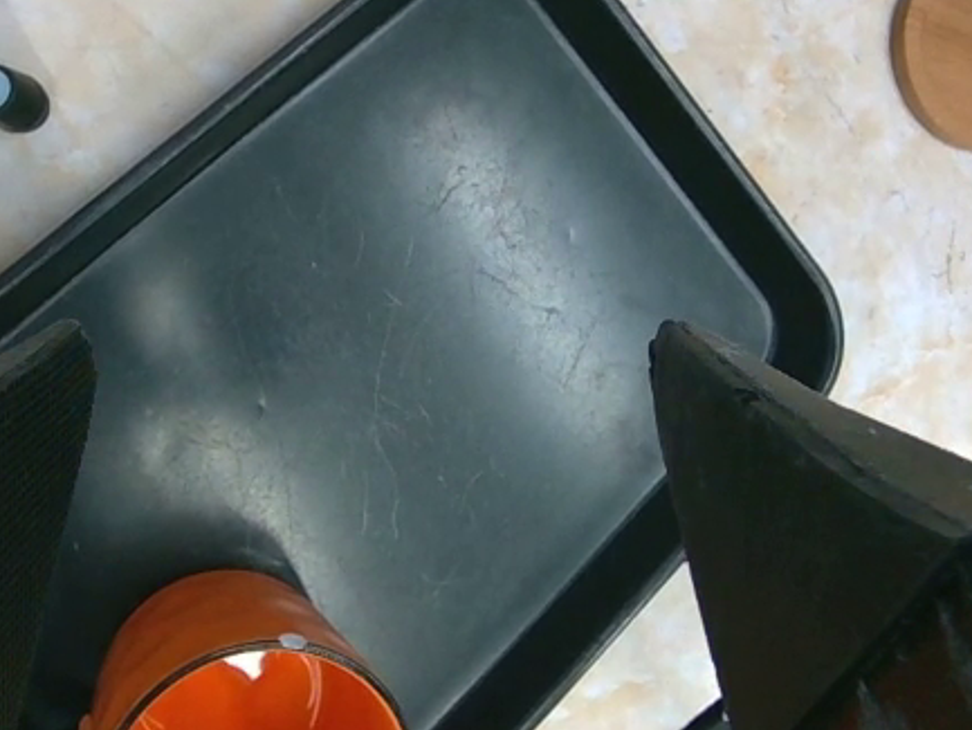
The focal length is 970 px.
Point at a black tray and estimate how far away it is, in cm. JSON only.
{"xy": [371, 279], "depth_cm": 36.1}
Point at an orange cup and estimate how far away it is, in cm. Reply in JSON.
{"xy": [205, 636], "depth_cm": 26.5}
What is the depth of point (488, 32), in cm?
38.0
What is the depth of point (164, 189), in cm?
33.6
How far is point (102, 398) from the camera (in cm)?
33.2
